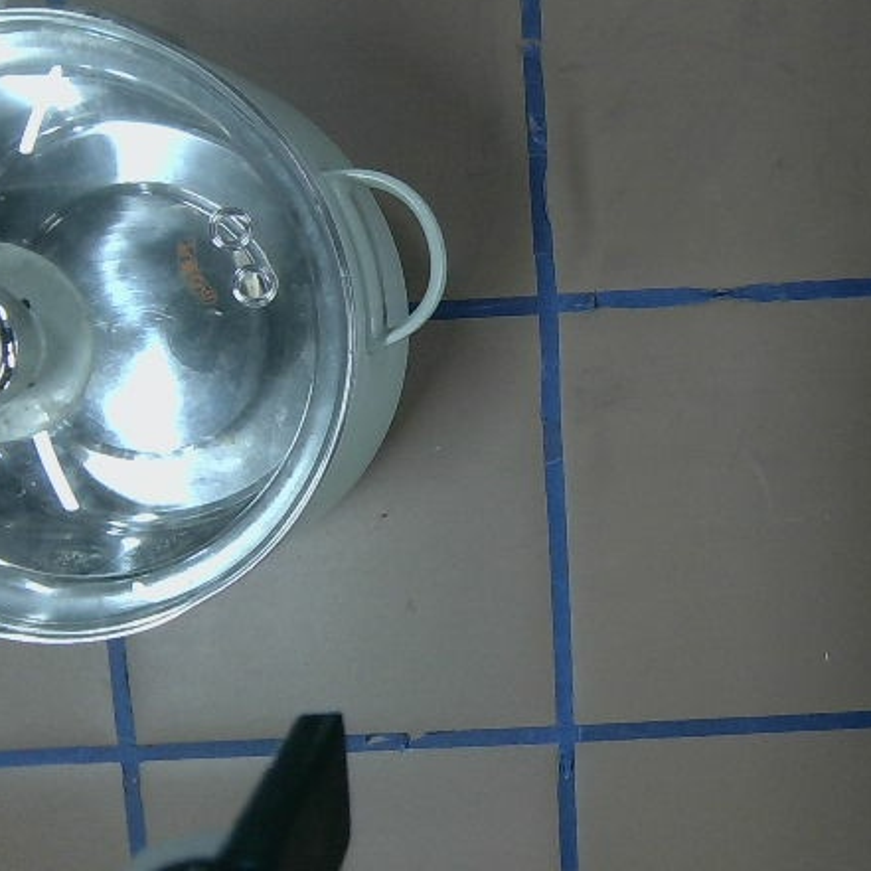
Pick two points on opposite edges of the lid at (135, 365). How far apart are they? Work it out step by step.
Actual span ≈ 22.7 cm
Edges: (135, 30), (135, 625)
Span in the image = 625 - 30 = 595 px
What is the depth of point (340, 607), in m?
0.499
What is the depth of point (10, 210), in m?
0.424
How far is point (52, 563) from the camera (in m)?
0.384
